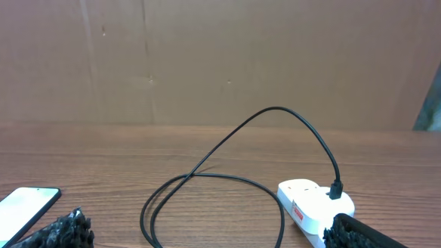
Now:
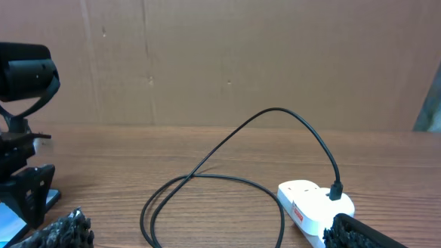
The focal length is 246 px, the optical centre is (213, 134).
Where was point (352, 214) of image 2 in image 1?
[352, 213]
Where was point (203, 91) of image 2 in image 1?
[203, 91]
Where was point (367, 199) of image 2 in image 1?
[367, 199]
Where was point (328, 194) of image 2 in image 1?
[328, 193]
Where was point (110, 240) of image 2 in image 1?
[110, 239]
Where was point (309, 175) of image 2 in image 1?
[310, 174]
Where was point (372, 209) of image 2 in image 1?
[372, 208]
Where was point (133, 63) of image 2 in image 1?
[133, 63]
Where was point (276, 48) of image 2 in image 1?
[276, 47]
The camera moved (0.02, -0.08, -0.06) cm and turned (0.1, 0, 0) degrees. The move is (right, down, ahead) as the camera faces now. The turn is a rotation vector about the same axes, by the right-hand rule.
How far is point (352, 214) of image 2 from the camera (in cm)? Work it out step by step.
In image 1: (352, 213)
Lens distortion: small
With the camera's turn undone = (352, 213) rotated by (-0.1, 0, 0) degrees = (352, 213)
Disparity in y = 213 − 214 = -1 px, too small to triangulate
Estimated depth ≈ 28.0 cm
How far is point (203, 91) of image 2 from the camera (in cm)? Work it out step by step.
In image 1: (203, 91)
Lens distortion: small
With the camera's turn undone = (203, 91) rotated by (-0.1, 0, 0) degrees = (203, 91)
Disparity in x = 203 − 203 = 0 px, too small to triangulate
Estimated depth ≈ 59.9 cm
